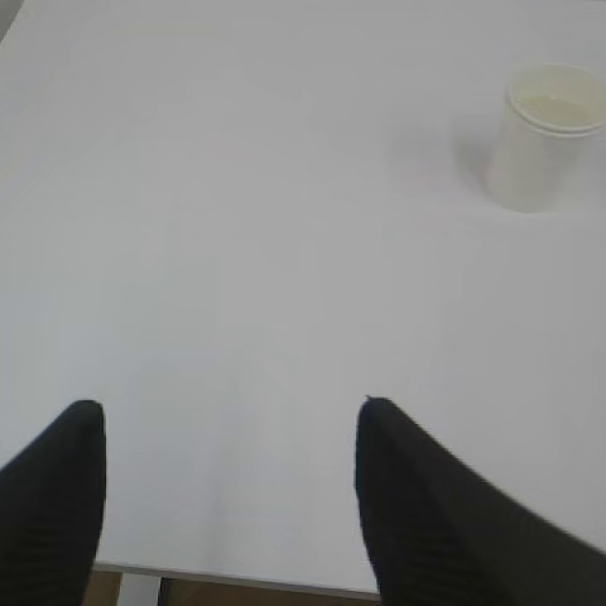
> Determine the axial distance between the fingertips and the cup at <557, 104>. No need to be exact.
Still 37 centimeters.
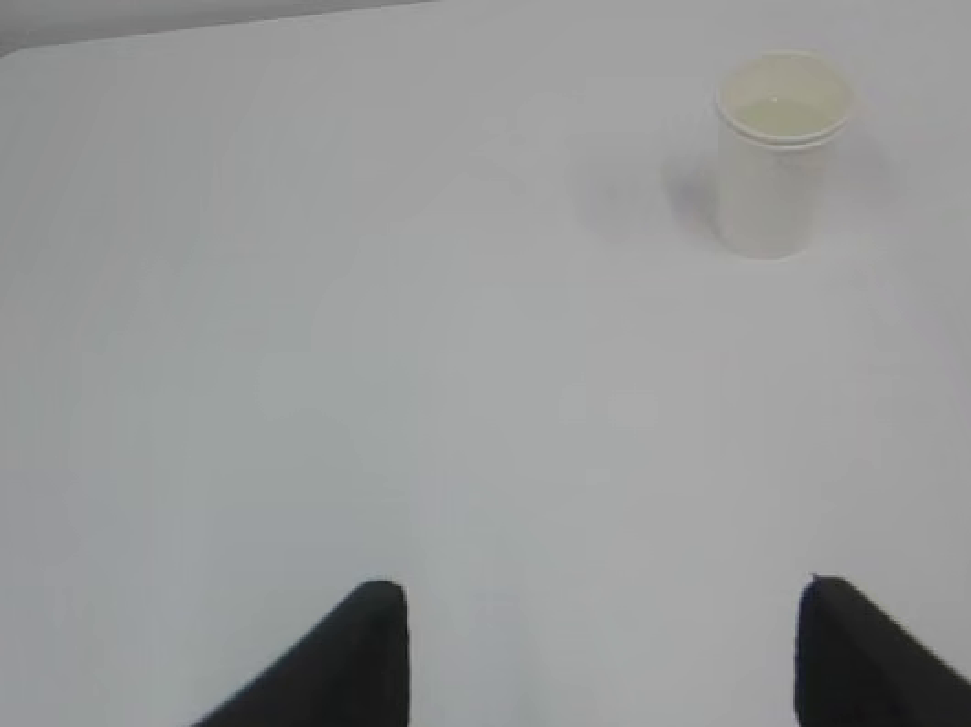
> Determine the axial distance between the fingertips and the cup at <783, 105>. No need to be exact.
Still 41 centimeters.
